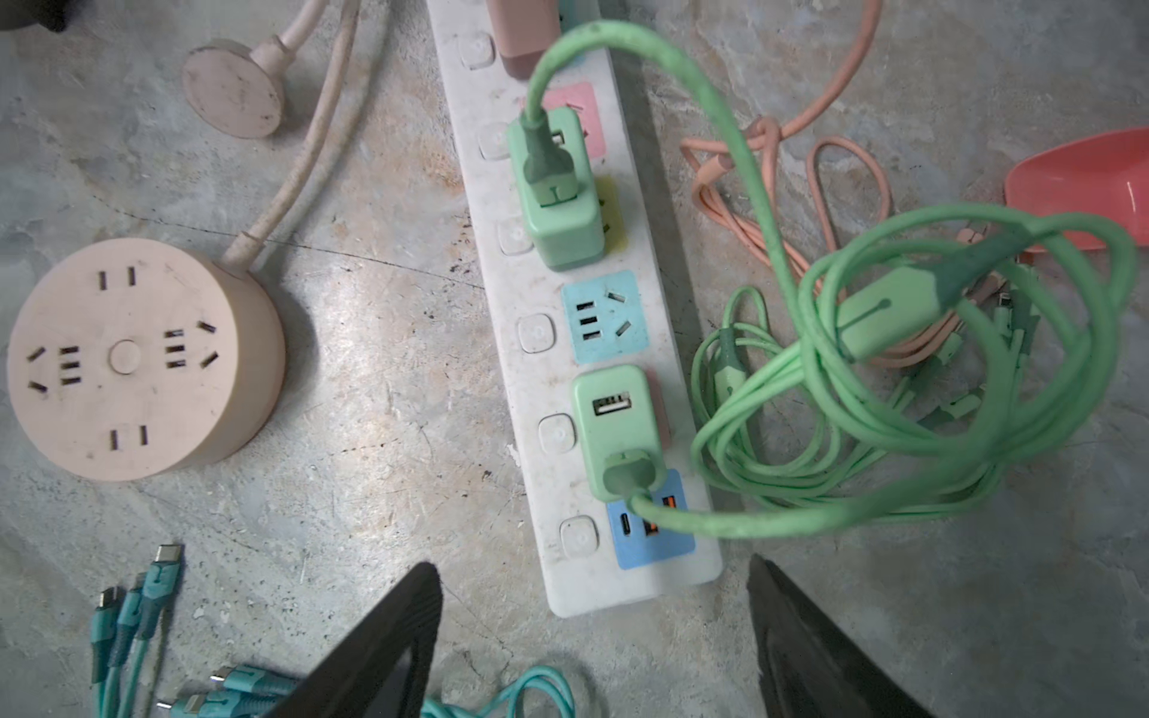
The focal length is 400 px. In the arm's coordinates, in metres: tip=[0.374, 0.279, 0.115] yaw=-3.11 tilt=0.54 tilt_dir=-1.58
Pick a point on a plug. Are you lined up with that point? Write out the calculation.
Plug: at (552, 168)
Where the gripper would land: (582, 494)
Gap right in the picture ≈ -0.008 m
Gap up in the picture ≈ 0.099 m
Picture right, in the arm's axes = (cos(yaw), sin(yaw)) = (cos(-3.11), sin(-3.11)) = (-1.000, -0.032)
Picture up, in the arm's axes = (-sin(yaw), cos(yaw)) = (0.032, -1.000)
Move = gap right · picture right + gap up · picture up = -0.008 · (-1.000, -0.032) + 0.099 · (0.032, -1.000) = (0.011, -0.099) m
New position = tip + move = (0.374, 0.279) + (0.011, -0.099) = (0.385, 0.180) m
Length of the move = √(0.011² + (-0.099)²) = 0.100 m
Lined up (within 0.02 m)? 0.100 ≥ 0.02, so no
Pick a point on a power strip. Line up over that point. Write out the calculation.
Power strip: at (580, 320)
Where the gripper would land: (582, 494)
Gap right in the picture ≈ 0.000 m
Gap up in the picture ≈ 0.070 m
Picture right, in the arm's axes = (cos(yaw), sin(yaw)) = (cos(-3.11), sin(-3.11)) = (-1.000, -0.032)
Picture up, in the arm's axes = (-sin(yaw), cos(yaw)) = (0.032, -1.000)
Move = gap right · picture right + gap up · picture up = 0.000 · (-1.000, -0.032) + 0.070 · (0.032, -1.000) = (0.002, -0.070) m
New position = tip + move = (0.374, 0.279) + (0.002, -0.070) = (0.376, 0.209) m
Length of the move = √(0.002² + (-0.070)²) = 0.070 m
Already lined up (within 0.02 m)? 0.070 ≥ 0.02, so no
